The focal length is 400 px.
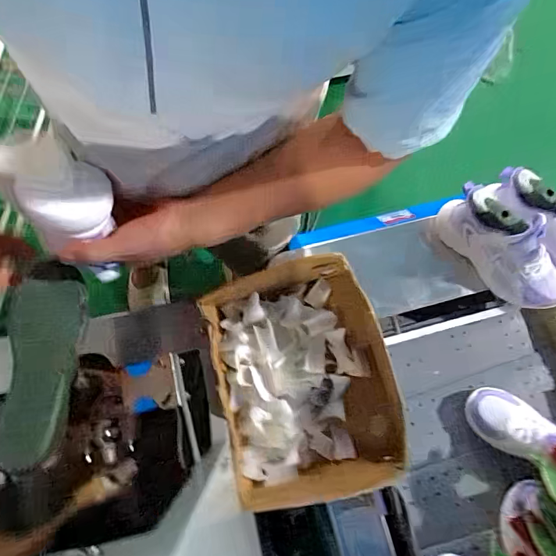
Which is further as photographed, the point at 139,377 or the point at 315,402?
the point at 315,402

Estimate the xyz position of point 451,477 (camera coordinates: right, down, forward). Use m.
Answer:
(0.293, 0.337, 0.671)

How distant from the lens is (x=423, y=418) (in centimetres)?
72.4

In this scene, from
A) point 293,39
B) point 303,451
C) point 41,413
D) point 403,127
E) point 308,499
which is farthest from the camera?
point 303,451

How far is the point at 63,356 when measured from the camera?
428 mm

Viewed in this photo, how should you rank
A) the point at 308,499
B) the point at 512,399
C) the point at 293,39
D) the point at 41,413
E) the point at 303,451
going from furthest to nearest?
1. the point at 512,399
2. the point at 303,451
3. the point at 308,499
4. the point at 41,413
5. the point at 293,39

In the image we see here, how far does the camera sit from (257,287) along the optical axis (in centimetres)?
63.4

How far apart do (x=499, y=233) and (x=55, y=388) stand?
0.659 metres

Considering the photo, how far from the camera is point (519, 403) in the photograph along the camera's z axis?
68.5cm

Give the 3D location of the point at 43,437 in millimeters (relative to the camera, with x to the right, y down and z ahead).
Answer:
(-236, 161, 399)

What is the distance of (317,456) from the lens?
601 mm

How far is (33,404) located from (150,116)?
312mm

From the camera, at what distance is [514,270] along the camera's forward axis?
2.164 feet

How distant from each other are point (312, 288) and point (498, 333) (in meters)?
0.390

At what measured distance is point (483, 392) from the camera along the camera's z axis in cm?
68.2

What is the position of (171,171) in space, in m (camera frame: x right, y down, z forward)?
(-0.111, -0.111, 0.413)

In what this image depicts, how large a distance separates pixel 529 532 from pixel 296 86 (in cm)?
68.4

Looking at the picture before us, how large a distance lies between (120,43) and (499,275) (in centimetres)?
64.6

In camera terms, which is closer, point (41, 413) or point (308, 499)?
point (41, 413)

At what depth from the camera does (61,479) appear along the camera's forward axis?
0.579 metres

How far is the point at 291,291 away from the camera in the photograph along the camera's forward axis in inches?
24.93

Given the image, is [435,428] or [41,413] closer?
[41,413]

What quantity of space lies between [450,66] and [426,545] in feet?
2.222
